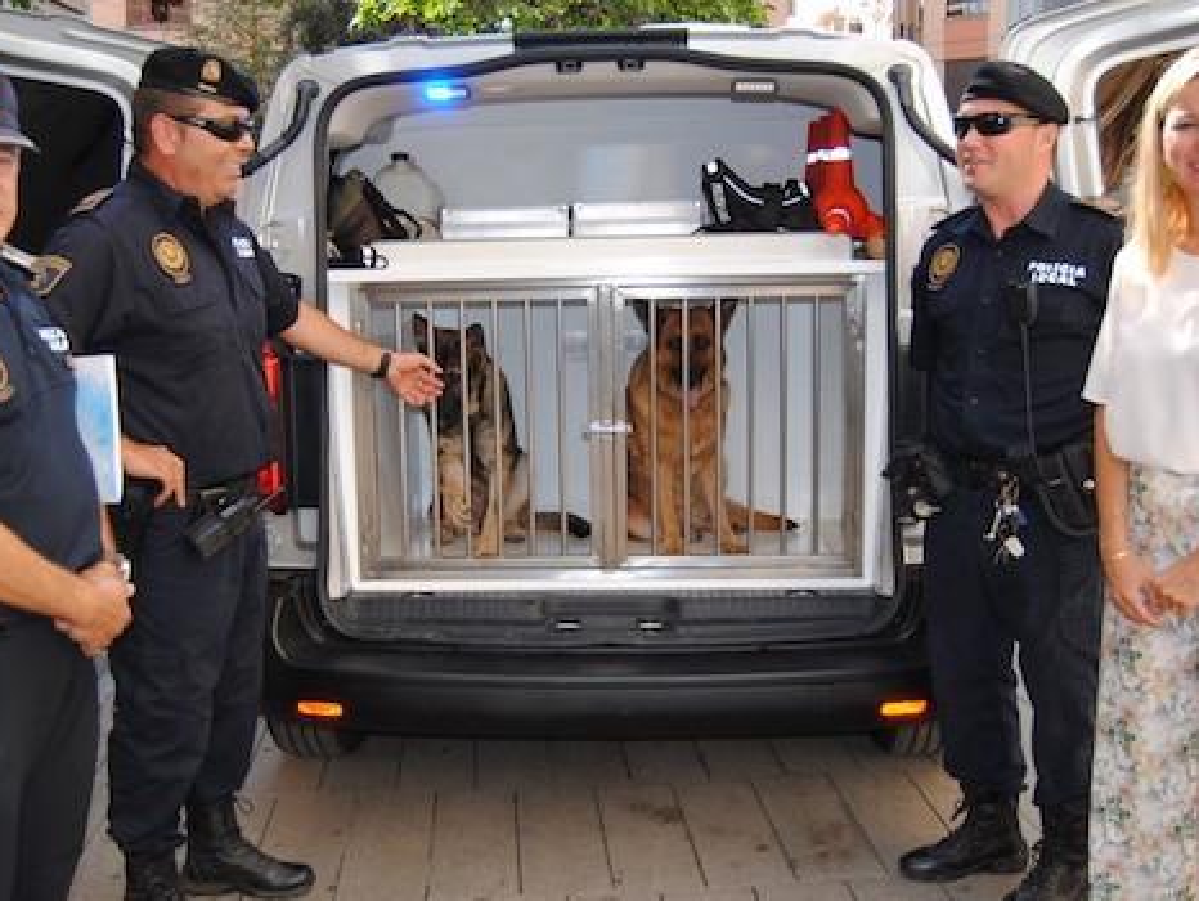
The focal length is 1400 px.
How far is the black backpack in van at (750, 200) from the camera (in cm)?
450.4
